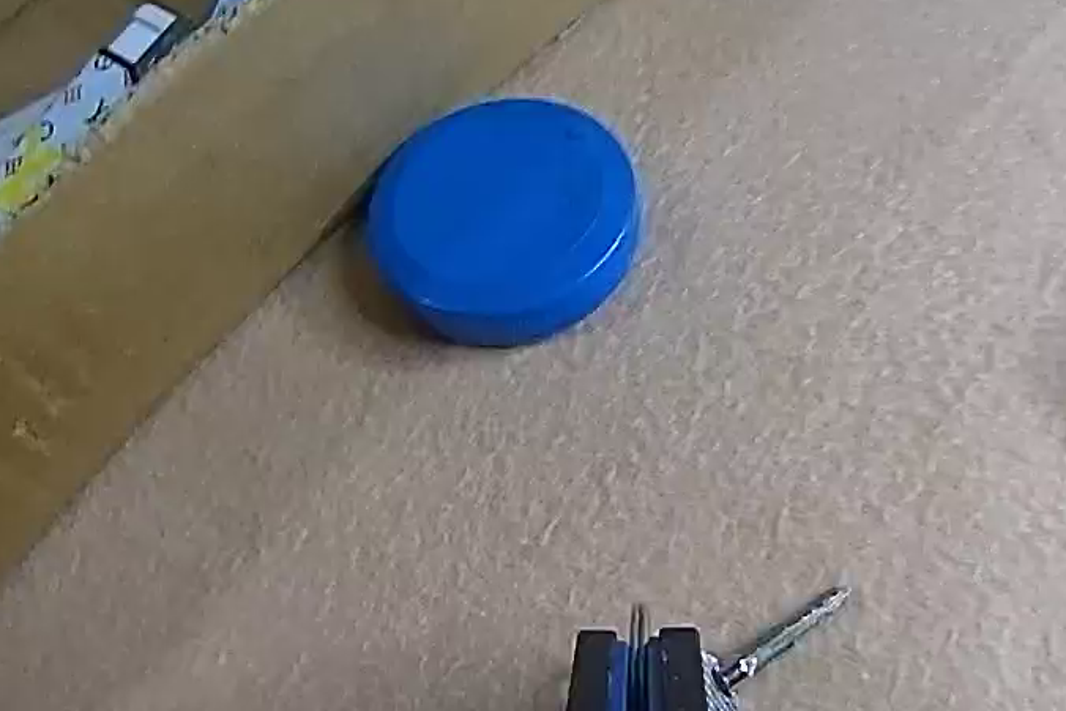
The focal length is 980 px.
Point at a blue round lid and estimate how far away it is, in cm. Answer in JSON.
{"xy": [503, 218], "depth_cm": 17.0}
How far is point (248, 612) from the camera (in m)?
0.156
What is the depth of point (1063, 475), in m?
0.155
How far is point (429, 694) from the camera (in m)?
0.148
